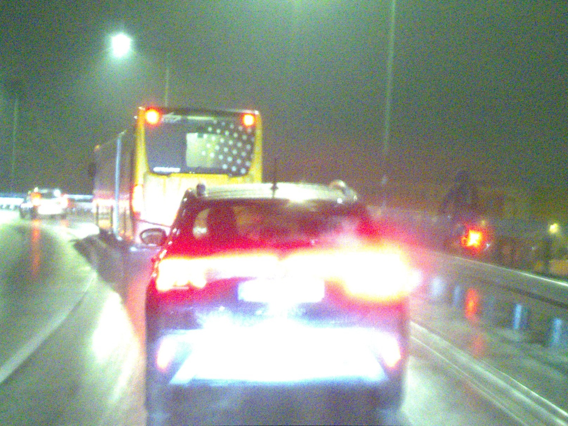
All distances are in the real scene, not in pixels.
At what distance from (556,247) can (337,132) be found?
43.6ft

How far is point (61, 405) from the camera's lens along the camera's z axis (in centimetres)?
841

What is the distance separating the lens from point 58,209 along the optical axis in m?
56.7

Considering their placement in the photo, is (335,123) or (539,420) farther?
(539,420)

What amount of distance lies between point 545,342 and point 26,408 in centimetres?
505

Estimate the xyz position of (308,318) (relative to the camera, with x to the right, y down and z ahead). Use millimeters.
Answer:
(143, 612, 7075)

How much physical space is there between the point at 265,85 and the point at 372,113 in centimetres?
65

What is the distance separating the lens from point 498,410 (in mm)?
8519

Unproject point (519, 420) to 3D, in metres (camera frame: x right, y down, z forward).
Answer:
(1.56, 1.36, 8.05)

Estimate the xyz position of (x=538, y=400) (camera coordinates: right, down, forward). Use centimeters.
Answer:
(180, 132, 858)

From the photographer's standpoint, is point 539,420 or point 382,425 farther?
point 539,420

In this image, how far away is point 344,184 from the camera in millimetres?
7145

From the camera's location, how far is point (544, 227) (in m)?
20.8

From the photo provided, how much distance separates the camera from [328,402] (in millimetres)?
7029

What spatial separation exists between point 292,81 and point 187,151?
52.2 ft

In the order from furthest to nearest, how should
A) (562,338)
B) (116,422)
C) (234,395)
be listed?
(562,338) > (116,422) > (234,395)

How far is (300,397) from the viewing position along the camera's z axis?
7.04m

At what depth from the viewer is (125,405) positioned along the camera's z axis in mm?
6988

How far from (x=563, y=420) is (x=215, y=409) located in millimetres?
2377

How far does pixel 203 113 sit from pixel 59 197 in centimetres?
3496

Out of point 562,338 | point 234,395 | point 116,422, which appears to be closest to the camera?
point 234,395

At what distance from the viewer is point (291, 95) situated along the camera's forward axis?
7.15 meters
